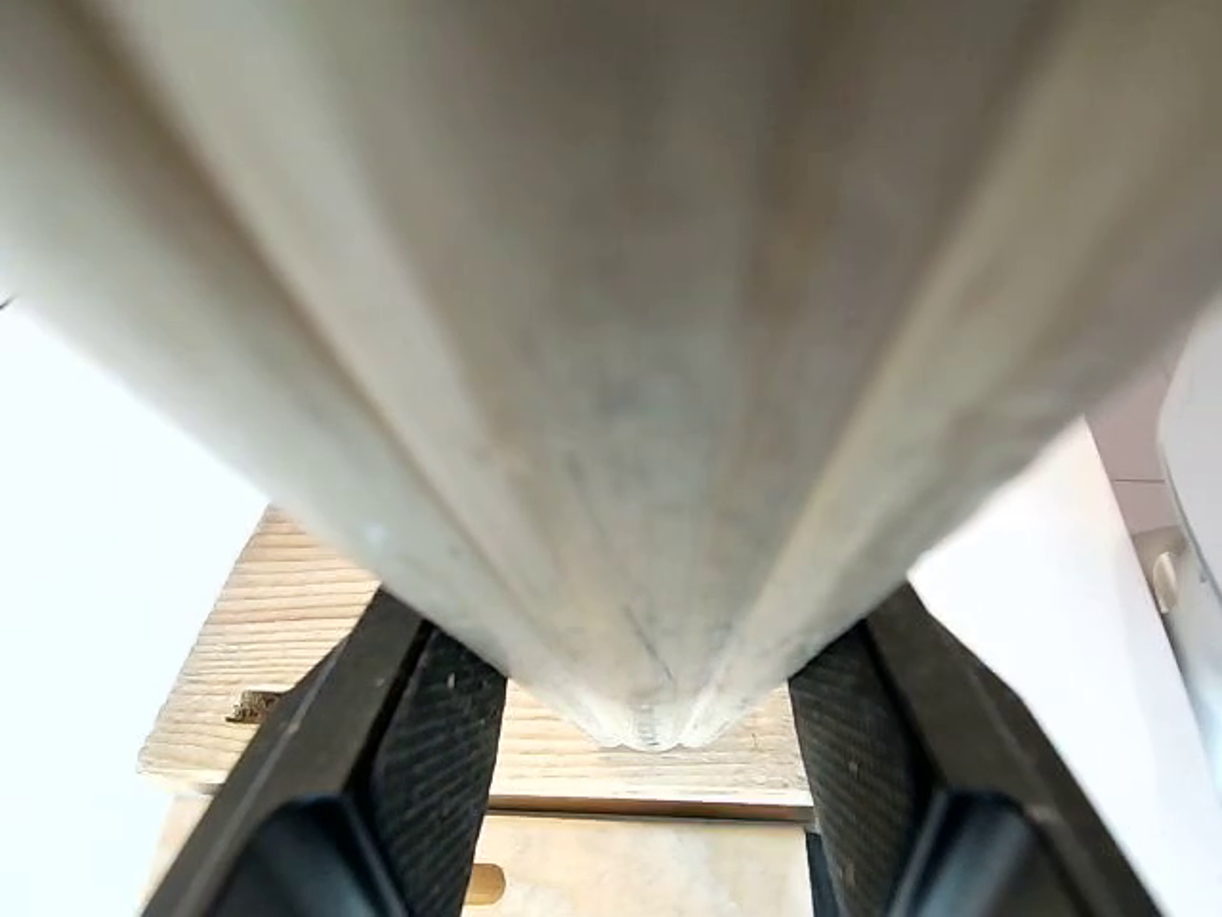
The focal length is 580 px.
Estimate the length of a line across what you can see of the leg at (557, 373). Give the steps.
Actual span ≈ 8.4 cm
Endpoints: (115, 373), (1135, 373)
Apparent span = 1135 − 115 = 1020 px
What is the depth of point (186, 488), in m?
0.332
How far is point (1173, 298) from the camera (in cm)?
4.2
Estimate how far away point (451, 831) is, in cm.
7.1
